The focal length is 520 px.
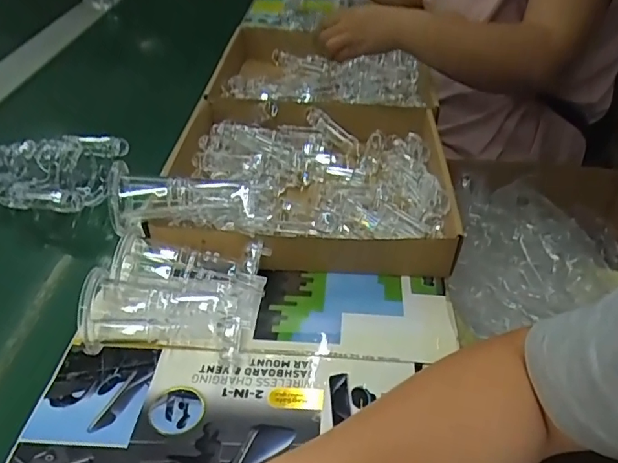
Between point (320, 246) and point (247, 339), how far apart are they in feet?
0.36

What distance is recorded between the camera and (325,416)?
400 mm

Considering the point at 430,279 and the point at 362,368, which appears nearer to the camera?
the point at 362,368

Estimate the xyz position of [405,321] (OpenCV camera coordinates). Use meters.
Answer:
(0.088, 0.082, 0.470)

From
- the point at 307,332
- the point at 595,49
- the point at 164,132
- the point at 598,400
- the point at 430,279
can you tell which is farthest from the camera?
the point at 164,132

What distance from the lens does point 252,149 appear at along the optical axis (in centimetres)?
64.9

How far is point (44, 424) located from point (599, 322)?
39.7 centimetres

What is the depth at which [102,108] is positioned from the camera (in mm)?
1453

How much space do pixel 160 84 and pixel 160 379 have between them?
3.940ft

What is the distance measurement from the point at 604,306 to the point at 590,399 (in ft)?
0.19

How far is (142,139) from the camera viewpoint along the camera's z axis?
1526mm

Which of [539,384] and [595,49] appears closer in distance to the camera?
[539,384]

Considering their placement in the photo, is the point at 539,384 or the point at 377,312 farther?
the point at 377,312

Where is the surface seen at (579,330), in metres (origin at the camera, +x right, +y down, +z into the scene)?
(0.175, 0.064, 0.329)

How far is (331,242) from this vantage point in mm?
486

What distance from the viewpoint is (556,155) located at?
0.93 metres

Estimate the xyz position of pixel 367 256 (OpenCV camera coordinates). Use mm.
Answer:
(57, 24, 499)

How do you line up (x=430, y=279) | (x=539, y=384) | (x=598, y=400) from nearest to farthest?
(x=598, y=400) < (x=539, y=384) < (x=430, y=279)

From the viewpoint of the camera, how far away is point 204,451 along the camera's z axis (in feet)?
1.24

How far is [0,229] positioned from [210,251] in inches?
10.90

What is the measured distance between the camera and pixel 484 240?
789mm

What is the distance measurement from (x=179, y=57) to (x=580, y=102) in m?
1.04

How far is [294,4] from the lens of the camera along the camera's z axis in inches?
52.05
